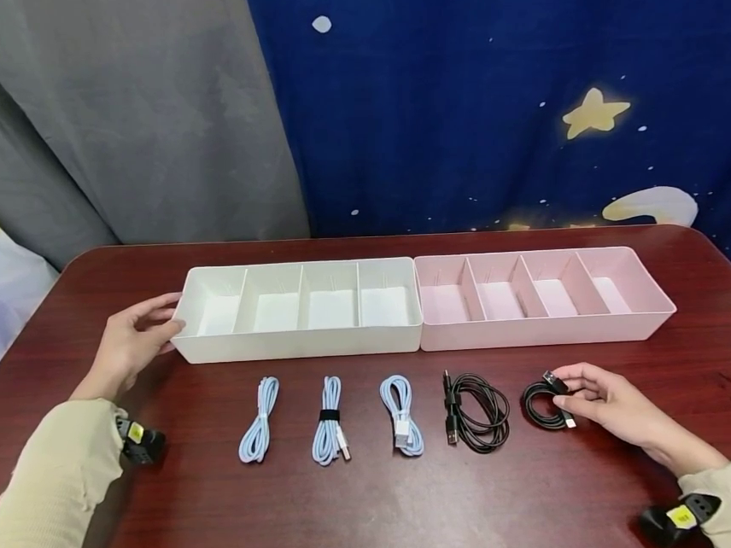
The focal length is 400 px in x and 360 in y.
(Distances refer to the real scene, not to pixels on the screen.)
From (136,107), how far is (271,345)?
0.351 m

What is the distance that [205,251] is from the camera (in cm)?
65.1

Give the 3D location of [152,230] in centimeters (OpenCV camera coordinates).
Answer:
(-33.5, -7.7, 64.2)

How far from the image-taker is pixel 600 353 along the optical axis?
48.9cm

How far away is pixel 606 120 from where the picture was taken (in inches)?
19.21

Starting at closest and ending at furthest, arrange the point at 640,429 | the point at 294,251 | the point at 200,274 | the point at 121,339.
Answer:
the point at 640,429, the point at 121,339, the point at 200,274, the point at 294,251

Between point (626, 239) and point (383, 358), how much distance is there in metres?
0.453

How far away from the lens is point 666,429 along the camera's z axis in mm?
348

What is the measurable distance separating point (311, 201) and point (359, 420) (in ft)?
1.099

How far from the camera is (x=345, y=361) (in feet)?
1.640

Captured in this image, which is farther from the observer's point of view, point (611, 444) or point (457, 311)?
point (457, 311)

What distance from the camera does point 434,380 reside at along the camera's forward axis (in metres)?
0.470

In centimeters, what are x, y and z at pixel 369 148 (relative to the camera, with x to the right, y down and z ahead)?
(0.5, -18.1, 51.6)

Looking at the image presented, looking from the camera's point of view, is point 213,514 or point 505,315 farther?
point 505,315

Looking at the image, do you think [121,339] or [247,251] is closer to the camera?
[121,339]

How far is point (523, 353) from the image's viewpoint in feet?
1.620

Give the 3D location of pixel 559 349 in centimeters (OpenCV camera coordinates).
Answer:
(24.2, 10.5, 49.9)

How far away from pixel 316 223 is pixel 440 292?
22.4cm

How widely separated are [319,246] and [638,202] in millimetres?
495

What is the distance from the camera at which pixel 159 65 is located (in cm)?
43.2

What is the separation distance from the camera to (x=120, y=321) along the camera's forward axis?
430 mm

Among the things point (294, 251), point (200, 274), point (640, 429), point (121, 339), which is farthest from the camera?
point (294, 251)

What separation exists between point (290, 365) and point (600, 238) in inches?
20.66
